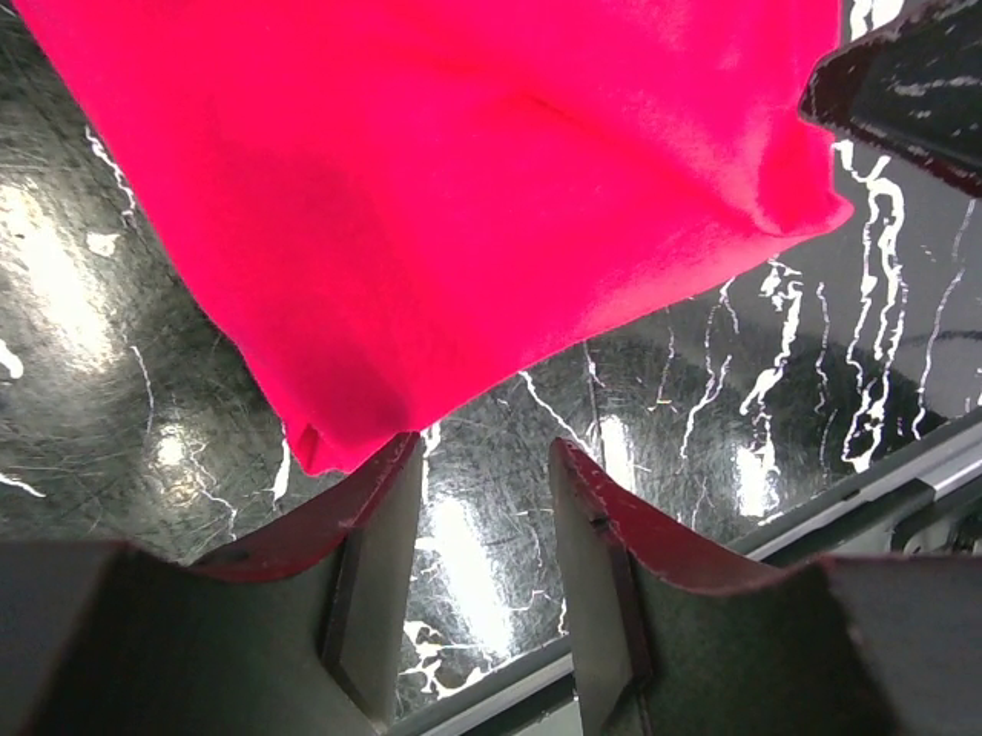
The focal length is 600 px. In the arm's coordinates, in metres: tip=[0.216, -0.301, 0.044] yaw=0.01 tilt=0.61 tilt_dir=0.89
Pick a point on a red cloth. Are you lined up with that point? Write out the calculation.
Red cloth: pixel (410, 195)
Going straight down, the gripper lands at: (458, 419)
Gap right in the picture ~ -0.009 m
Gap up in the picture ~ 0.060 m
Picture right, in the arm's axes = (cos(yaw), sin(yaw)) = (cos(0.01), sin(0.01)) = (1.000, 0.010)
Picture up, in the arm's axes = (-sin(yaw), cos(yaw)) = (-0.010, 1.000)
Move = gap right * picture right + gap up * picture up = -0.009 * (1.000, 0.010) + 0.060 * (-0.010, 1.000) = (-0.010, 0.060) m
New position = tip + move = (0.216, -0.301) + (-0.010, 0.060) = (0.206, -0.241) m
Distance to move = sqrt((-0.010)**2 + 0.060**2) = 0.061 m
Lined up (within 0.02 m)? 0.061 >= 0.02, so no
